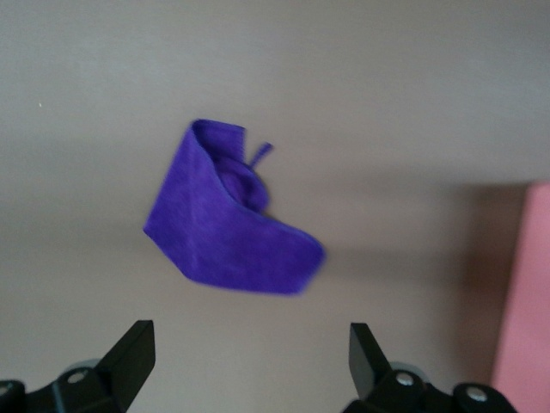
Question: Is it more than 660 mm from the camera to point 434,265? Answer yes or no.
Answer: no

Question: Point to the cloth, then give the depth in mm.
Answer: 228,228, 314 mm

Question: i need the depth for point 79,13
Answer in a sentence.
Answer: Point 79,13 sits 307 mm from the camera.

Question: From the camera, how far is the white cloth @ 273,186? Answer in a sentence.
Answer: The camera can't see the white cloth from here.

